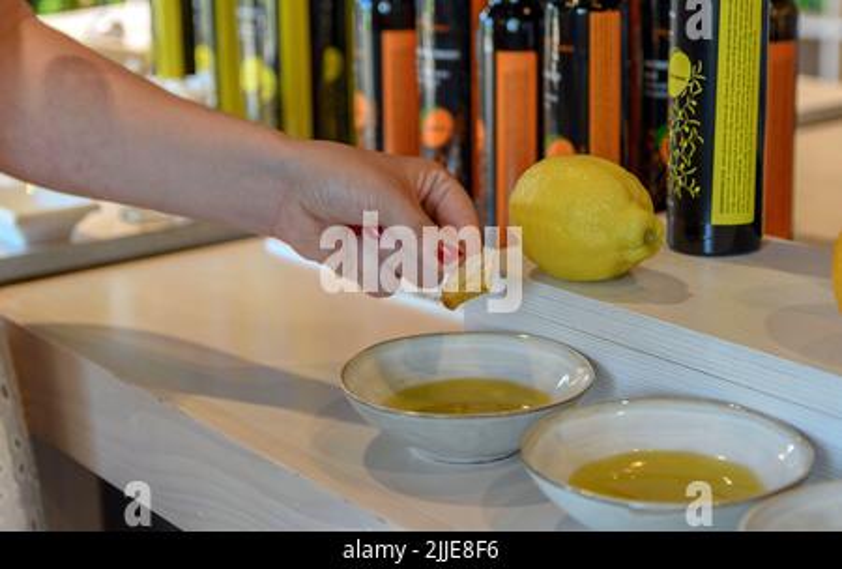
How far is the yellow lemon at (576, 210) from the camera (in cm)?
115.6
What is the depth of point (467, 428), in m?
1.135
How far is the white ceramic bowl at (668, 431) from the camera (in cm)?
104.5
